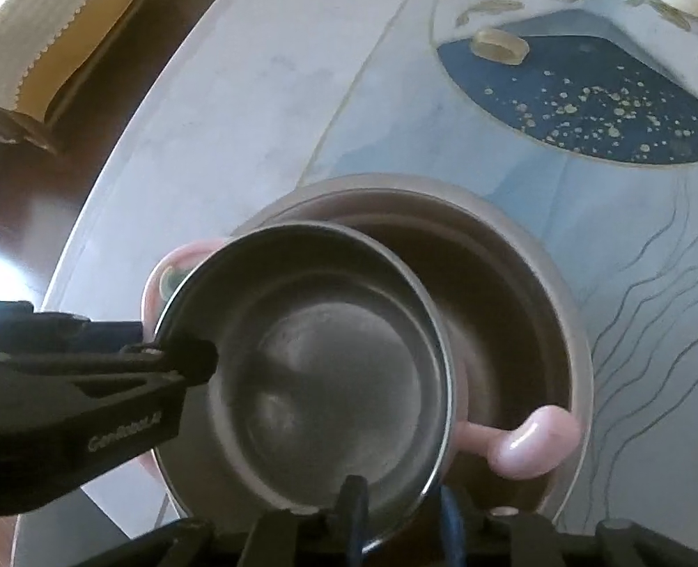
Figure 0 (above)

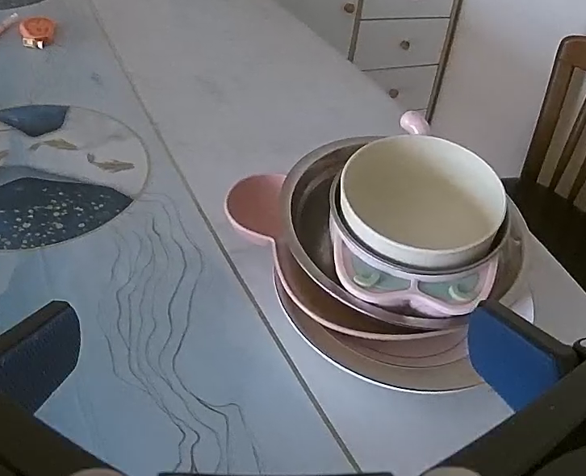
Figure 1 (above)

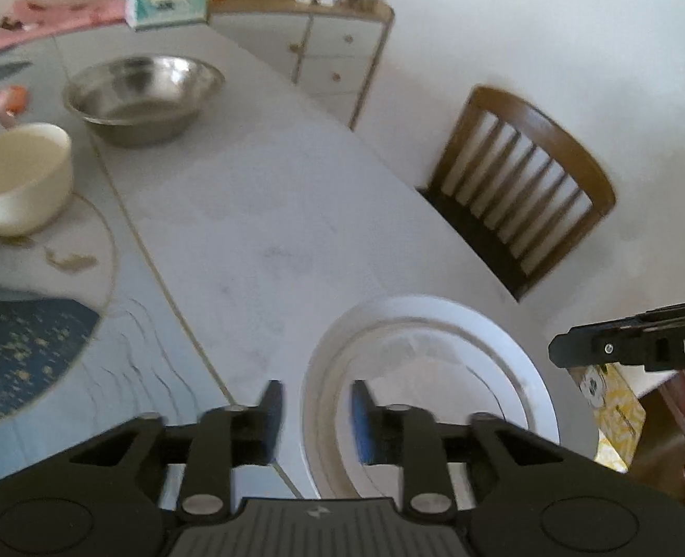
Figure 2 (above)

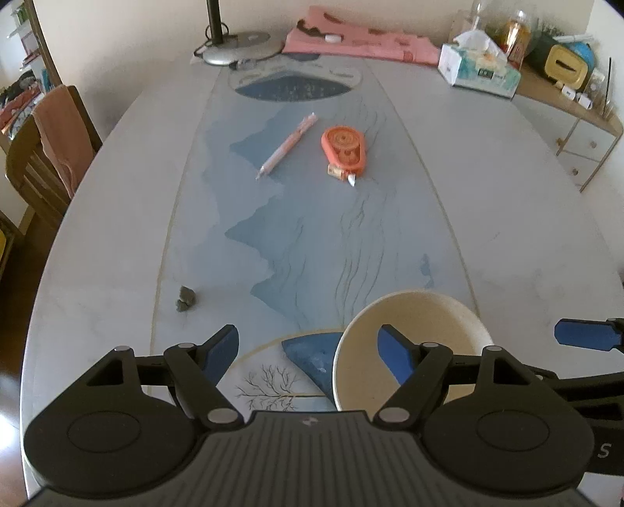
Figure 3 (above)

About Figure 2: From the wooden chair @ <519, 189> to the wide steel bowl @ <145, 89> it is 89.9 centimetres.
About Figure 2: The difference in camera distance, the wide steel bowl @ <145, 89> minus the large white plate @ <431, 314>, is 10.5 centimetres.
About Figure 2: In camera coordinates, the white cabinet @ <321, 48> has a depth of 96.4 centimetres.
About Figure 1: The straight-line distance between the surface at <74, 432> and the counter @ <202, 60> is 55.5 centimetres.
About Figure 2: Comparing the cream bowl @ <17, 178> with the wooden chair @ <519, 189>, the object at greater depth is the wooden chair.
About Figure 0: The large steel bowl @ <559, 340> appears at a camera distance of 17.9 centimetres.
